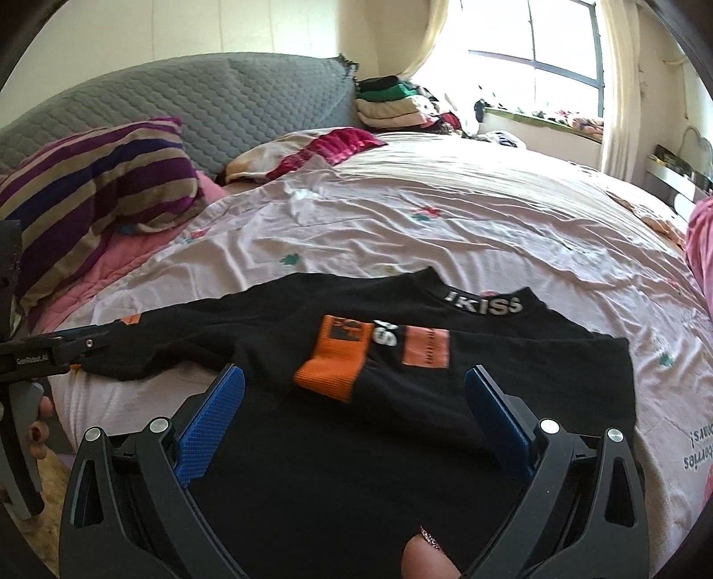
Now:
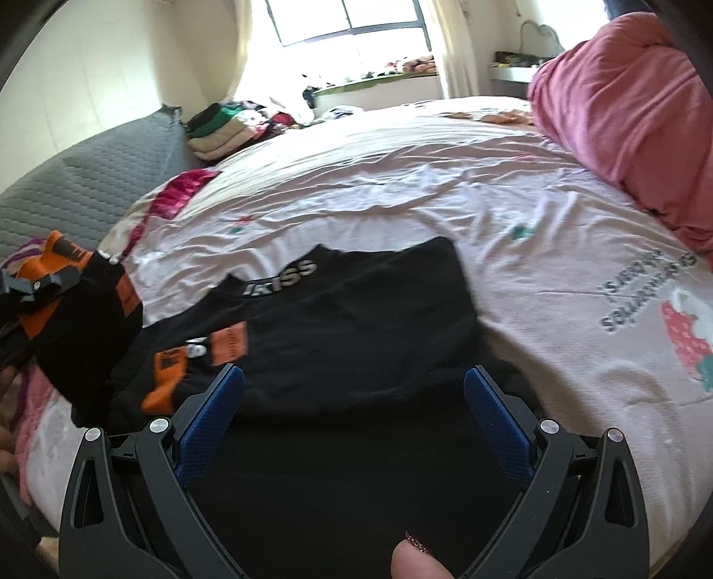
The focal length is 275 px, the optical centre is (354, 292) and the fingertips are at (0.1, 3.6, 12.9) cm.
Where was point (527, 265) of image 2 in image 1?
[662, 391]
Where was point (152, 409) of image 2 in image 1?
[312, 384]
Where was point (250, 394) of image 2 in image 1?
[448, 415]
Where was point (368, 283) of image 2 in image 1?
[566, 351]
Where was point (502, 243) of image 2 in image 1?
[653, 364]
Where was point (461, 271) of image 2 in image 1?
[633, 378]
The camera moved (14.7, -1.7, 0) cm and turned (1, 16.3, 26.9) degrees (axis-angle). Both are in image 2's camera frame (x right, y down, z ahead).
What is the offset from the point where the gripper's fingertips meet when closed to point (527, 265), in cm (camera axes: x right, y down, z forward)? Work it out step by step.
Match in image 1: (662, 391)
Lens distortion: too large to triangulate
Depth by eye ≈ 23.8 cm
Right of the camera ≈ 17.7 cm
Down from the camera ≈ -2.8 cm
From the fingertips = (right, down, depth) - fingertips = (17.7, -2.8, 23.8) - (0.1, 3.6, 12.9) = (17.6, -6.4, 10.9) cm
If I closed now, would that point be between the fingertips? no
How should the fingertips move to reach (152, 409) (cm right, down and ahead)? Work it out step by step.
Match in image 1: (312, 384)
Lens distortion: too large to triangulate
Depth by eye ≈ 19.8 cm
Right of the camera ≈ -20.0 cm
Down from the camera ≈ 11.5 cm
From the fingertips = (right, down, depth) - fingertips = (-20.0, 11.5, 19.8) - (0.1, 3.6, 12.9) = (-20.1, 7.9, 6.9) cm
If I closed now, would that point be between the fingertips? no
